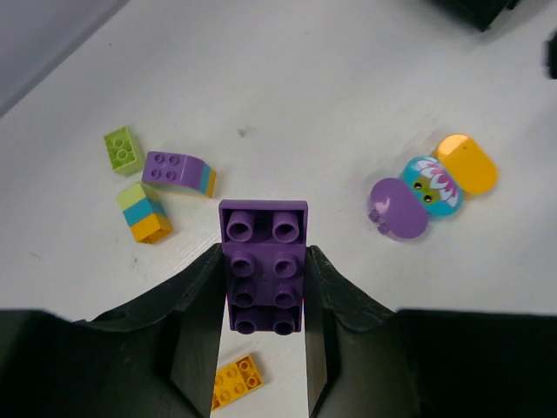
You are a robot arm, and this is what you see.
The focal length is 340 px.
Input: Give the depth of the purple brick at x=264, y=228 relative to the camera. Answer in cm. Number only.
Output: 13.8
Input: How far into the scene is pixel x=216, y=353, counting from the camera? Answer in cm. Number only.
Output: 12.4
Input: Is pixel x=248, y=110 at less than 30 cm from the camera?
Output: no
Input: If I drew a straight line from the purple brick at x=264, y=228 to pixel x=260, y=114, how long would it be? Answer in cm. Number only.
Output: 28.1
